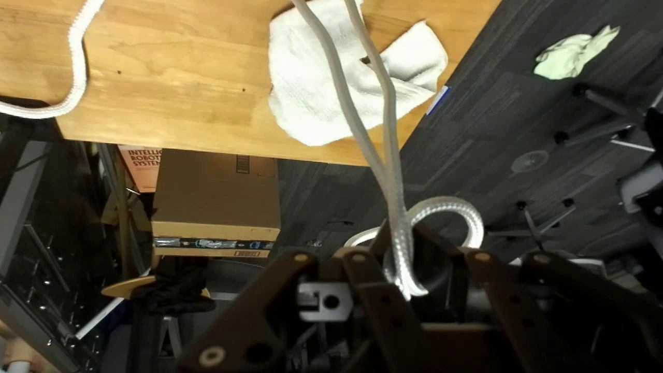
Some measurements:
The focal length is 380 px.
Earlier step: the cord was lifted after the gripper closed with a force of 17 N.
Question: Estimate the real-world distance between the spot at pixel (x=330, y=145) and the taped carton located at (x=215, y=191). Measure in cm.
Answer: 50.3 cm

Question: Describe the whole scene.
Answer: A wooden tabletop with a white cloth and pale cords fills the upper left, and a dark gripper at the bottom holds a looped braided cord. Below the table are a cardboard box and some dark equipment. The dark grey floor on the right has a crumpled pale green cloth and the legs of some furniture on it.

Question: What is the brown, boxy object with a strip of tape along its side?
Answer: A cardboard box

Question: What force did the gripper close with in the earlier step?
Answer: The gripper closed with a force of 17 N.

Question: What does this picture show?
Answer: A robot gripper holds a pale braided cord near a wooden table with a white cloth on it, above a dark floor.

